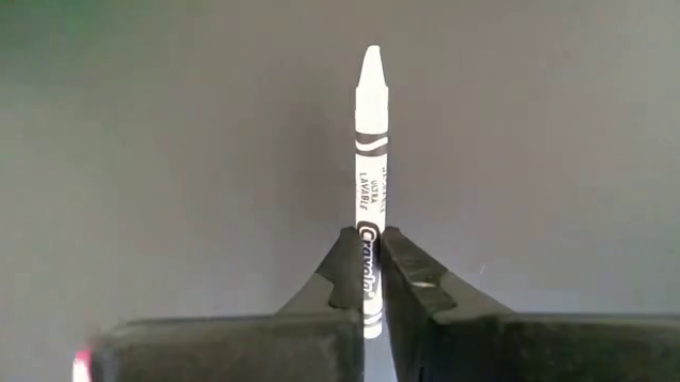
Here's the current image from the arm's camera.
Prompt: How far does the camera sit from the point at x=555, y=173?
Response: 0.172 m, roughly.

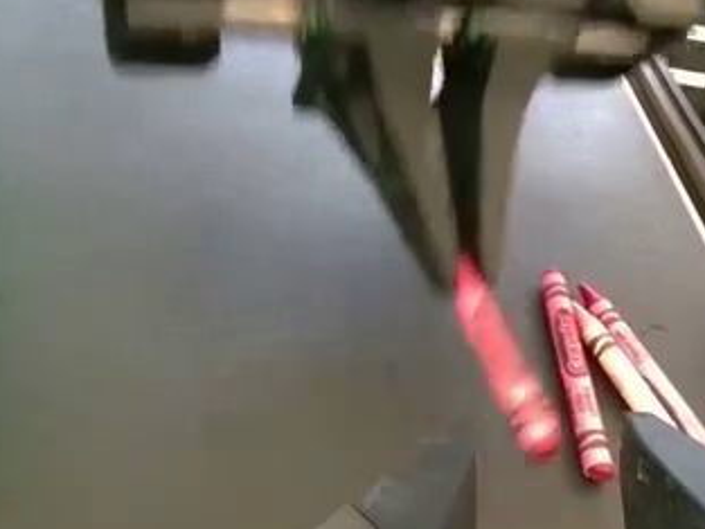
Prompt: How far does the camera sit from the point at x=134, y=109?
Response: 0.296 m, roughly.

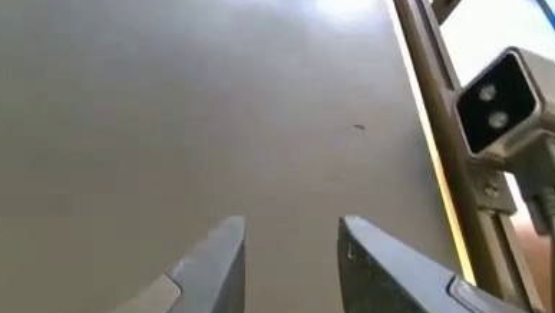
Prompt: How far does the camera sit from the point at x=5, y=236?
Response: 0.155 m, roughly.

